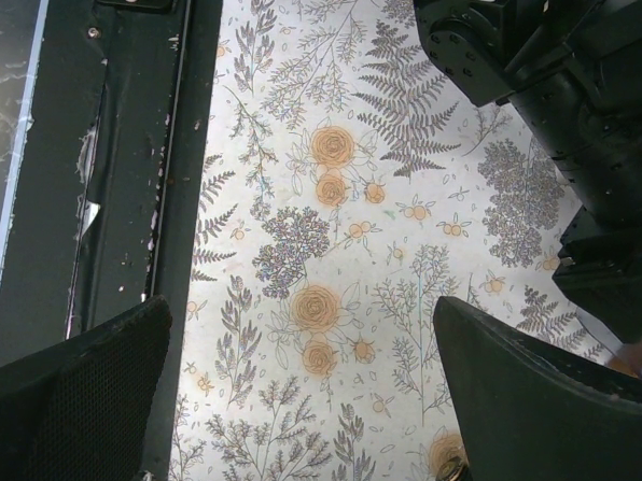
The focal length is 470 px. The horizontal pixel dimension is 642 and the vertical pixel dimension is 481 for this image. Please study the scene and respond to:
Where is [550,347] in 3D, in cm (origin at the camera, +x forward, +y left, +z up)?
(10.2, -5.0, -2.3)

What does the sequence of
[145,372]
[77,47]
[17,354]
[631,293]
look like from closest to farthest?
[145,372], [631,293], [17,354], [77,47]

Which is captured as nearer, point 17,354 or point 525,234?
point 17,354

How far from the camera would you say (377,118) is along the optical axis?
0.436 m

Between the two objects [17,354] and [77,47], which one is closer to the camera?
[17,354]

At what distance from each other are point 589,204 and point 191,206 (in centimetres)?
30.6

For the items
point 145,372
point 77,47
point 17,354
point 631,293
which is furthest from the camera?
point 77,47

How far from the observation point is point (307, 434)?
381 mm

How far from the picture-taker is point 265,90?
0.430 meters

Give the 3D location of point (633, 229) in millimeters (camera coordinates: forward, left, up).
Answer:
(290, -192, 6)

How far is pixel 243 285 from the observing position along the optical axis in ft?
1.301

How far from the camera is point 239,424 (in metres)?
0.377

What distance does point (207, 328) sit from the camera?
38.7 centimetres

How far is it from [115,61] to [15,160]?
0.124m

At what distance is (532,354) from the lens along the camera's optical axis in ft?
0.317

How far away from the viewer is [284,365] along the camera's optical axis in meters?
0.389

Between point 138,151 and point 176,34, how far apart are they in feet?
0.385

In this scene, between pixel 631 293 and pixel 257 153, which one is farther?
pixel 257 153

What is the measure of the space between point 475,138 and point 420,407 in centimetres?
25.0

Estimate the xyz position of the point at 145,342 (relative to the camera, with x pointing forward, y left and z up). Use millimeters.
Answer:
(126, 48, -28)

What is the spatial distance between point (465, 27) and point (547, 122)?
74mm

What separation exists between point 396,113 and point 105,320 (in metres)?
0.316

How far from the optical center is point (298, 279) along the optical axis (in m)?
0.402
